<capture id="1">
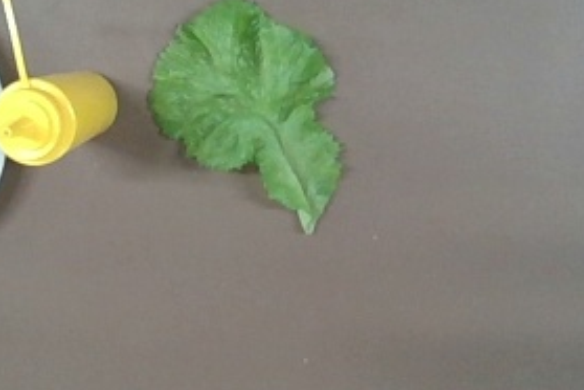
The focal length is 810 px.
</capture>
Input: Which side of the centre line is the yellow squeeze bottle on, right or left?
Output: left
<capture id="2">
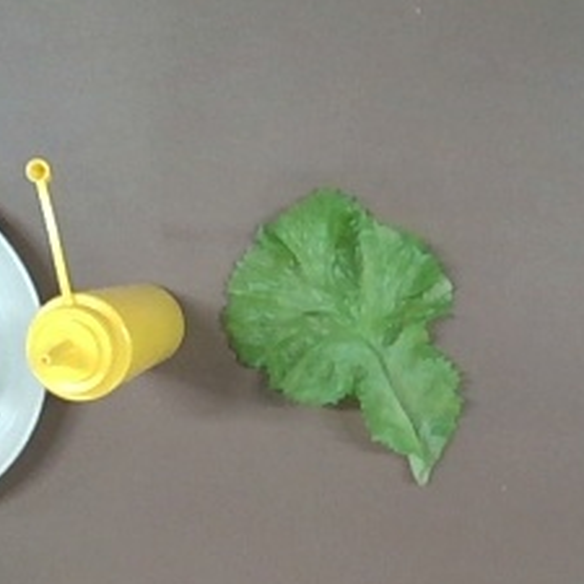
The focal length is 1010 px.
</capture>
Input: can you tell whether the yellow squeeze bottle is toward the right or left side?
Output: left
